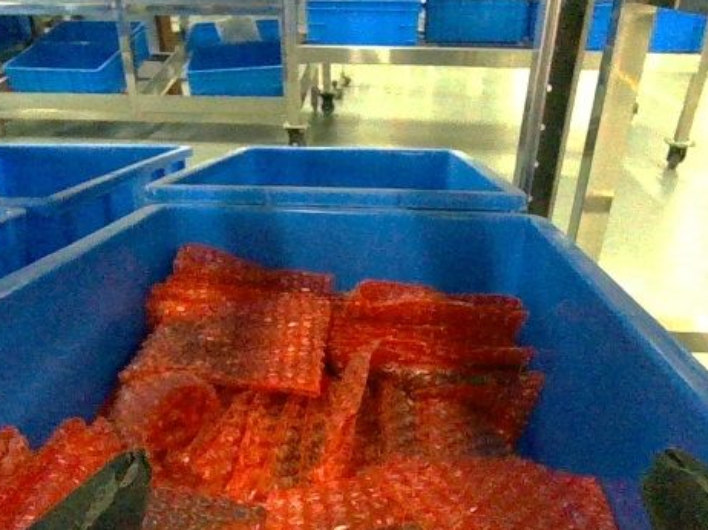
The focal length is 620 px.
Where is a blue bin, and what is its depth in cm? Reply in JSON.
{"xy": [391, 169], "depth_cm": 95.9}
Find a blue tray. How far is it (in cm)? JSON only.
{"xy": [26, 354], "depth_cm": 34.3}
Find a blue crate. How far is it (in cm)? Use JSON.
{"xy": [98, 184], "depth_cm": 66.7}
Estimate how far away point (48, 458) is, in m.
0.279
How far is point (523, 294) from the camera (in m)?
0.509
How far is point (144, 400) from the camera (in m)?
0.362
